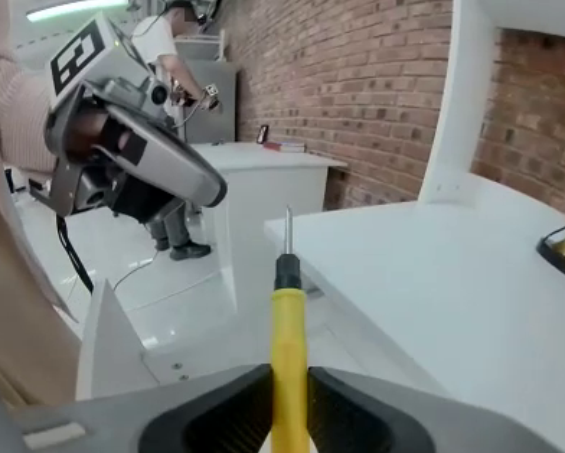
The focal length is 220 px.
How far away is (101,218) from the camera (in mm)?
2143

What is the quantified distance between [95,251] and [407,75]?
2383 mm

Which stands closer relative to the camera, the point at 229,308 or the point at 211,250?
the point at 229,308

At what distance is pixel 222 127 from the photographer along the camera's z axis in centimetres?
210.7

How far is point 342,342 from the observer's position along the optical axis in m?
0.314

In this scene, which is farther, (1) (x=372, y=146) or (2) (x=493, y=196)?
(1) (x=372, y=146)

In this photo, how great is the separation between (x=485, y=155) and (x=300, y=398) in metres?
0.775

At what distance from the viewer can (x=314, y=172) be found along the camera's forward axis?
945mm

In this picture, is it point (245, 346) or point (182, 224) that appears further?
point (182, 224)

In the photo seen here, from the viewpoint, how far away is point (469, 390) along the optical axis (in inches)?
3.10

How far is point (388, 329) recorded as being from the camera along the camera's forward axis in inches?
4.95

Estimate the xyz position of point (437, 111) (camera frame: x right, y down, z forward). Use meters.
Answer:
(0.503, -0.402, 0.604)

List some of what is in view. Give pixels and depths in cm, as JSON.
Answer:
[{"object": "screwdriver", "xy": [288, 357], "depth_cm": 9.9}]

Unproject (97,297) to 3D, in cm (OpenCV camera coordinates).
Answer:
(-18.0, 6.1, 16.7)

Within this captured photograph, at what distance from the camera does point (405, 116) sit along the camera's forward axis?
0.713 meters

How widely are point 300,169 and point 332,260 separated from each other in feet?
2.470

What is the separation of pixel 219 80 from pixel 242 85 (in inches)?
9.18

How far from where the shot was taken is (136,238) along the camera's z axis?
1796 millimetres
